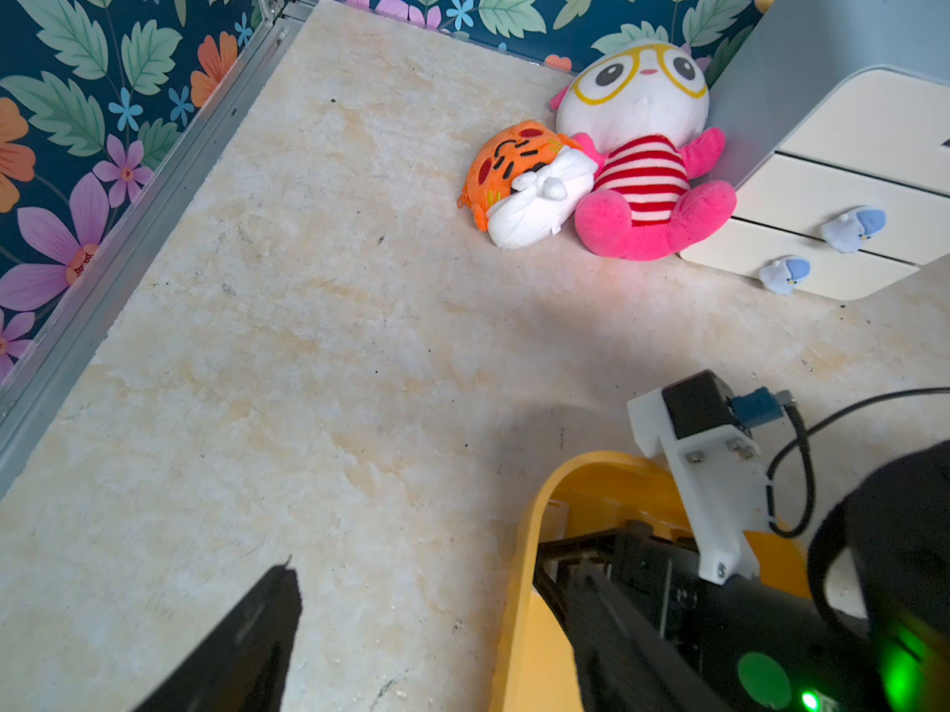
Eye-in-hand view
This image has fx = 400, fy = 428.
<question>What is the forward (approach-axis) distance from the jaw tips to the plush at [630, 110]?
A) 21.6 cm
B) 31.7 cm
C) 46.5 cm
D) 68.3 cm</question>
<answer>B)</answer>
<question>How far to the left or right of where the gripper is pointing is the plush at [630, 110]?
A) left: 15.5 cm
B) right: 15.5 cm</question>
<answer>B)</answer>
